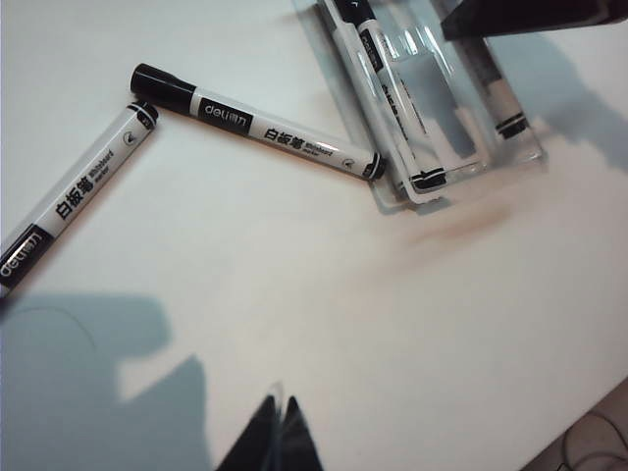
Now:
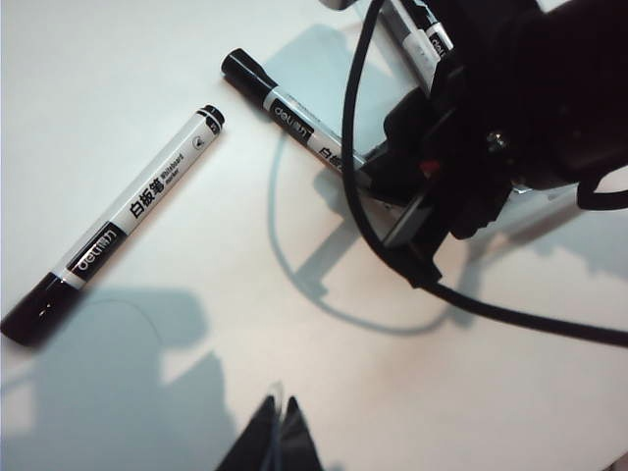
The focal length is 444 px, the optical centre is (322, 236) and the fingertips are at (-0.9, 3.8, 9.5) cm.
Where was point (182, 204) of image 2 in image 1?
[115, 203]
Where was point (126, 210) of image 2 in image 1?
[51, 211]
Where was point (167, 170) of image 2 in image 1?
[96, 167]
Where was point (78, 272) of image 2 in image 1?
[1, 279]
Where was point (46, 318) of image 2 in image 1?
out of view
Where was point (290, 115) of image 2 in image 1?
[224, 109]
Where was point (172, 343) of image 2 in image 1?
[128, 354]
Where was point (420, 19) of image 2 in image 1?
[354, 13]
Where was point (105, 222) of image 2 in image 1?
[29, 225]
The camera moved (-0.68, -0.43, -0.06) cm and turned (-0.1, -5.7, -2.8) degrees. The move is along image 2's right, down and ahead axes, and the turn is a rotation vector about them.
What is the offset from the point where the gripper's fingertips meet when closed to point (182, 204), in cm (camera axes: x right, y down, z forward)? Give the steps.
Match in image 1: (115, 203)
Lens distortion: small, but there's too little parallax to triangulate reliably
Depth by eye ≈ 23.3 cm
Right of the camera = (x − centre x) × depth ÷ focal length = (182 − 322) × 23.3 ÷ 444 = -7.3 cm
Down from the camera = (y − centre y) × depth ÷ focal length = (204 − 236) × 23.3 ÷ 444 = -1.7 cm
From the fingertips = (right, down, depth) − fingertips = (-7.3, -1.7, 23.3) − (-0.9, 3.8, 9.5) = (-6.4, -5.5, 13.8) cm
Between the fingers? no
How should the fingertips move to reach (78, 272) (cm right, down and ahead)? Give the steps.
Match in image 1: (1, 279)
Lens distortion: small
Without the rotation = (1, 279) rotated by (0.1, 5.7, 2.8) degrees = (62, 262)
Parallax in x = 62 − 78 = -16 px
Pixels from centre = 62 − 322 = -260 px
Depth = (focal length × move right − pixels from centre × move ahead) ÷ parallax = (444 × (-0.68) − (-260) × (-0.06)) ÷ (-16) = (-301.92 − 15.6) ÷ (-16) = -317.52 ÷ (-16) = 19.8 cm
Right of the camera = (x − centre x) × depth ÷ focal length = (78 − 322) × 19.8 ÷ 444 = -10.9 cm
Down from the camera = (y − centre y) × depth ÷ focal length = (272 − 236) × 19.8 ÷ 444 = 1.6 cm
From the fingertips = (right, down, depth) − fingertips = (-10.9, 1.6, 19.8) − (-0.9, 3.8, 9.5) = (-10.0, -2.2, 10.3) cm
Between the fingers? no
